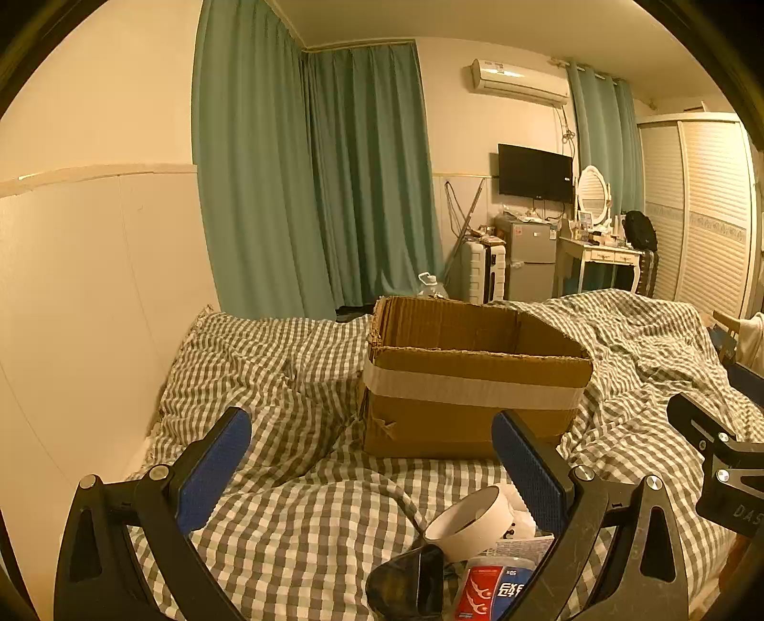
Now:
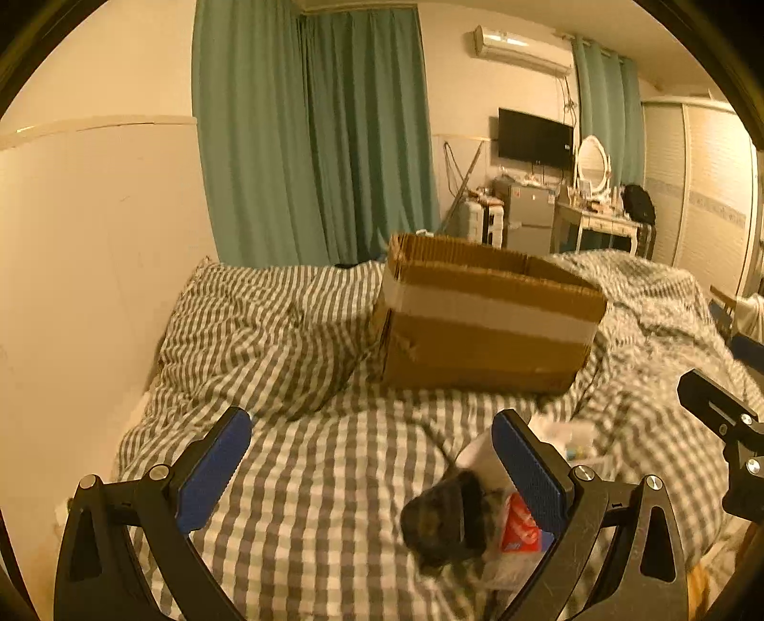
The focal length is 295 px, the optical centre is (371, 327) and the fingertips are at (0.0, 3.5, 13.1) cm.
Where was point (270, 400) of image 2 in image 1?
[259, 463]
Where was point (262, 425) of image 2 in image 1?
[250, 485]
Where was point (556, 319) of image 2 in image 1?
[537, 390]
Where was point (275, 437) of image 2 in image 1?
[260, 501]
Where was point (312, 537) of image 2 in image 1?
[284, 594]
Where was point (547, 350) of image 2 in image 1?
[530, 418]
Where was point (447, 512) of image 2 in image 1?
[414, 577]
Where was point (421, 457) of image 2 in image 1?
[392, 527]
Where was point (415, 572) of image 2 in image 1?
out of view
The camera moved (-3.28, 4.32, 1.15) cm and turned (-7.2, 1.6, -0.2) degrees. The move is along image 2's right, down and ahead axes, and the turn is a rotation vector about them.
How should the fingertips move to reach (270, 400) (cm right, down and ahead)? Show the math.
Same point in image 1: (259, 463)
Lens distortion: too large to triangulate
Depth ≈ 34.1 cm
Right of the camera ≈ -12.4 cm
Down from the camera ≈ 9.0 cm
Offset = (right, down, depth) - fingertips = (-12.4, 9.0, 34.1) - (0.0, 3.5, 13.1) = (-12.4, 5.5, 21.0) cm
If I closed now, would that point be between the fingertips? no
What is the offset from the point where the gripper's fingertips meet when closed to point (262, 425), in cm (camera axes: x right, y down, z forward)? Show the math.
Same point in image 1: (250, 485)
Lens distortion: too large to triangulate
Depth ≈ 31.2 cm
Right of the camera ≈ -12.6 cm
Down from the camera ≈ 11.3 cm
Offset = (right, down, depth) - fingertips = (-12.6, 11.3, 31.2) - (0.0, 3.5, 13.1) = (-12.6, 7.8, 18.1) cm
If I closed now, would that point be between the fingertips? no
